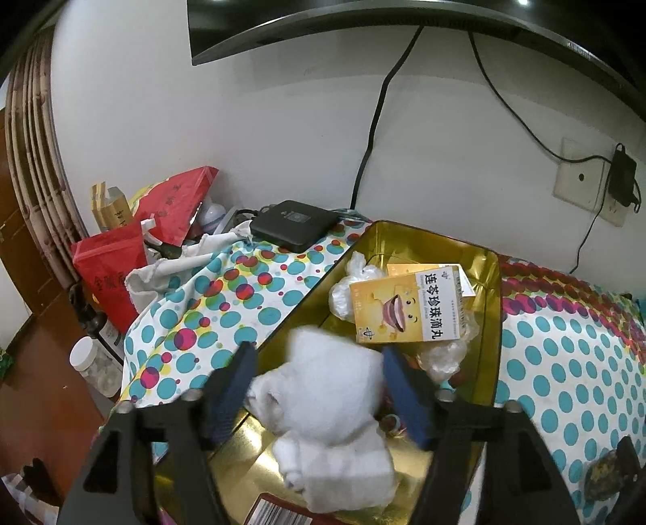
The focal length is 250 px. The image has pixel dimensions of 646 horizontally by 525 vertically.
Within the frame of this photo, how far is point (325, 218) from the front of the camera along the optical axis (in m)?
0.379

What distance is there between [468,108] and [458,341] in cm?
28.3

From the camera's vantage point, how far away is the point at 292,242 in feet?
1.102

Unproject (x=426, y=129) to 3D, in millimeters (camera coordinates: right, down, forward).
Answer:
(144, -199, 264)

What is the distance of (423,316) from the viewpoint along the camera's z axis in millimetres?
163

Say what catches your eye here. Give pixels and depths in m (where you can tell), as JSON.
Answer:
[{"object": "yellow medicine box", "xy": [408, 307], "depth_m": 0.170}, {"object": "dotted tablecloth", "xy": [565, 364]}, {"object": "white rolled cloth", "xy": [327, 412], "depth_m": 0.118}, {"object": "gold tin", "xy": [491, 307], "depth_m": 0.199}, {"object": "black set-top box", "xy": [295, 224], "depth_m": 0.363}]

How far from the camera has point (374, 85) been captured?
0.253 meters

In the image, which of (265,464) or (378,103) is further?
(378,103)

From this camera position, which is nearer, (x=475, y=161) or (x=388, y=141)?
(x=475, y=161)

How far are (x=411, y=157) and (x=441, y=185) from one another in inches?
2.30

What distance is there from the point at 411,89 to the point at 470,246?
0.215 m

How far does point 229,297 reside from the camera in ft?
0.922

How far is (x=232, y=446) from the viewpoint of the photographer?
0.150 m

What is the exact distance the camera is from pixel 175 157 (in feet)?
1.592

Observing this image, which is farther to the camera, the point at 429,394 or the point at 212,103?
the point at 212,103

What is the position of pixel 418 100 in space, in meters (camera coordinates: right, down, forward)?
(0.131, -0.232, 0.243)

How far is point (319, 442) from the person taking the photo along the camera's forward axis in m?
0.112

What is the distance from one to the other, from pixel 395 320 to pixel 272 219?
26.7 cm
